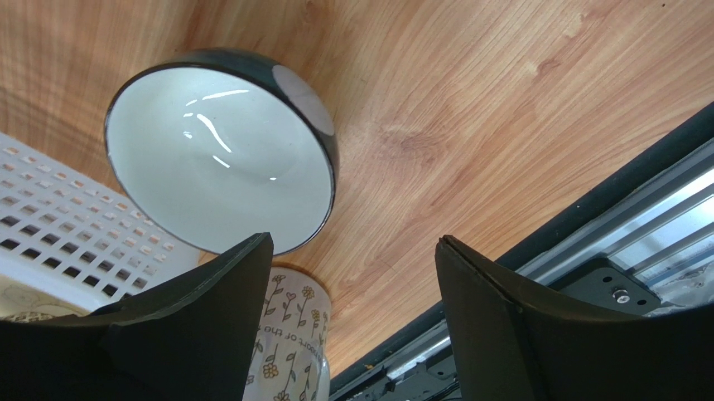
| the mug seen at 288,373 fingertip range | 0.139 meters. |
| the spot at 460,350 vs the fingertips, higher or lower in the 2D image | Lower. |
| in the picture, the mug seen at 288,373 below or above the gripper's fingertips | Below. |
